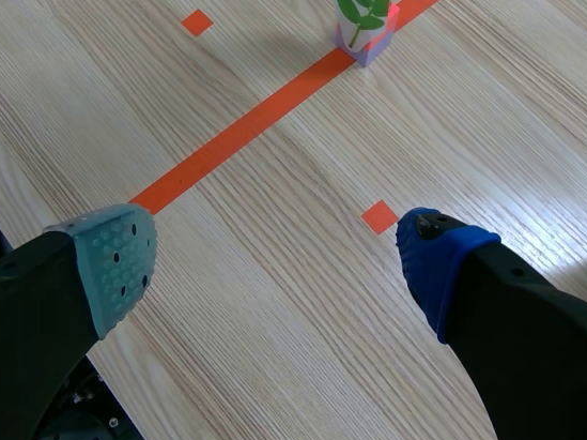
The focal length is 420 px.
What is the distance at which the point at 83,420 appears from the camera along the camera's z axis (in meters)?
0.46

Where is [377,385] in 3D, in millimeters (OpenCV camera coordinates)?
(55, 108, 270)

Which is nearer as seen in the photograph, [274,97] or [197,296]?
[197,296]

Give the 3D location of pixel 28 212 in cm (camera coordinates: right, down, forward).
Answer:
(-19.1, -0.5, 30.9)

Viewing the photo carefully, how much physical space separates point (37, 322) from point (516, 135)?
0.33 m

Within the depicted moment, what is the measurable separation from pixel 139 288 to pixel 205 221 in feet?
0.60

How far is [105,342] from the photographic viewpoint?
0.28 metres

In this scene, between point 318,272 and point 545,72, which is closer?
point 318,272

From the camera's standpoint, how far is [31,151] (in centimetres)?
32.1

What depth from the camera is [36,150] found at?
1.055 ft

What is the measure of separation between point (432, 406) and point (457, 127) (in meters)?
0.20

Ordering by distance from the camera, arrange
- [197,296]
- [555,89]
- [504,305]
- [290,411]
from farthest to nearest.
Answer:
[555,89], [197,296], [290,411], [504,305]

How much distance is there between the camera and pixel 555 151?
0.31 metres

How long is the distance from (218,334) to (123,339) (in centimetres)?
6.3

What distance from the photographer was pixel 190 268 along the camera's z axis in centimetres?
29.4

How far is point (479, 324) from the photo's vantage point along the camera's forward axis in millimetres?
92

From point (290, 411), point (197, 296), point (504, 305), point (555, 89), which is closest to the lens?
point (504, 305)

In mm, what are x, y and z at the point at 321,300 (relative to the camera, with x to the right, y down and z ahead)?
(19, 55, 286)

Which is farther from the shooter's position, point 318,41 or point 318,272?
point 318,41

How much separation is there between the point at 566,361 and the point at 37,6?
0.44 m

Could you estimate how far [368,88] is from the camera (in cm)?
32.6

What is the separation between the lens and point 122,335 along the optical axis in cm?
28.4

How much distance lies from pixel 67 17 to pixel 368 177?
28.5 cm
